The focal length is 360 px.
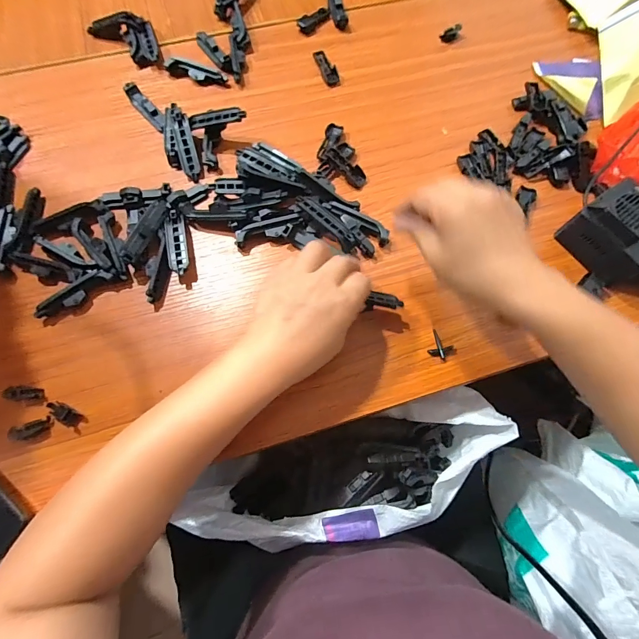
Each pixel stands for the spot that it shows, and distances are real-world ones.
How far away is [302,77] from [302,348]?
0.373m

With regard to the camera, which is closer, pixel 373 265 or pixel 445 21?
pixel 373 265

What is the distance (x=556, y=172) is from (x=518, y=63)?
0.177 metres

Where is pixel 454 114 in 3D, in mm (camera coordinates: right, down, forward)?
(159, -242, 428)

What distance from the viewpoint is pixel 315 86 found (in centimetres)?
44.3

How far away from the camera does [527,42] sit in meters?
0.475

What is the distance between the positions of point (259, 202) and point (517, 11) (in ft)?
1.531

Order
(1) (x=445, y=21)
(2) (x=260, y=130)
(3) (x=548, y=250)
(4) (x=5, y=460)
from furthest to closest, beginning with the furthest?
(1) (x=445, y=21) → (2) (x=260, y=130) → (3) (x=548, y=250) → (4) (x=5, y=460)

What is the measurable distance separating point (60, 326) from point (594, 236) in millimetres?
508

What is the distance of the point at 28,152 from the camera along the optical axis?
0.401 m

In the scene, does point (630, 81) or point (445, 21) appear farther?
point (445, 21)

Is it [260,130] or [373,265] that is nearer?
[373,265]

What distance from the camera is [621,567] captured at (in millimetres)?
301

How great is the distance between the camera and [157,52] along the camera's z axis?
0.444 metres

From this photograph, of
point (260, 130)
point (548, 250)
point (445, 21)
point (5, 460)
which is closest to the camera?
point (5, 460)

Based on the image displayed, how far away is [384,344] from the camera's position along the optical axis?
1.109 ft

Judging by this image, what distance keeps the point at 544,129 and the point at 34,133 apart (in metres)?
0.578

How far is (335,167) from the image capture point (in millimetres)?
391

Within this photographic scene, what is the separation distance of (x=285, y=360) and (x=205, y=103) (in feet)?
1.166

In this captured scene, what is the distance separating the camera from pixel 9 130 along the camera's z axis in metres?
0.401

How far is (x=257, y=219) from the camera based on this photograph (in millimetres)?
367

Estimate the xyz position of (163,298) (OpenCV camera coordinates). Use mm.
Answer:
(-149, -20, 347)

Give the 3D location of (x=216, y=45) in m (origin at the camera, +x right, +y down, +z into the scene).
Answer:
(-0.127, -0.338, 0.448)
